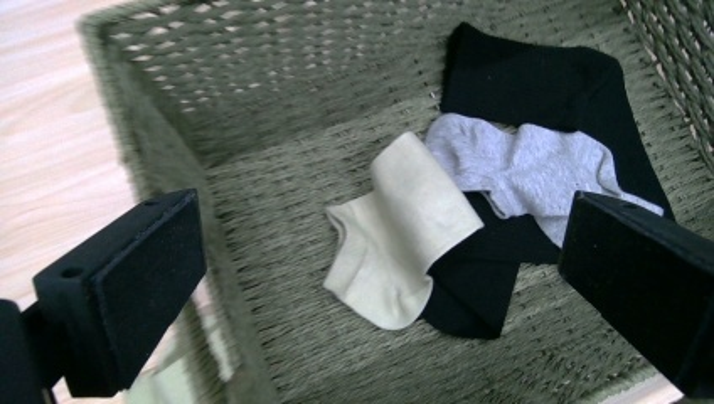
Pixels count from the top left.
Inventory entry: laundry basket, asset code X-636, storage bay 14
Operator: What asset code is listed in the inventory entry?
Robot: X-636
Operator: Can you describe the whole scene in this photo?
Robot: A woven, grey-green basket stands on a pale wood-look surface, with cream, light grey and black socks lying in a loose pile inside it. Two dark gripper jaws reach in from the left and right sides of the view.
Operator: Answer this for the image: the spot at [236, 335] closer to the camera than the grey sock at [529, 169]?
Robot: Yes.
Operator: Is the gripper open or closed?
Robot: Open
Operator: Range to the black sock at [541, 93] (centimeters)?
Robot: 28.4 centimetres.
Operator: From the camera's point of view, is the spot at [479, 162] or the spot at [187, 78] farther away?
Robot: The spot at [479, 162].
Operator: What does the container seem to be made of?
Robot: It seems to be made of woven cord or wicker-like strands.
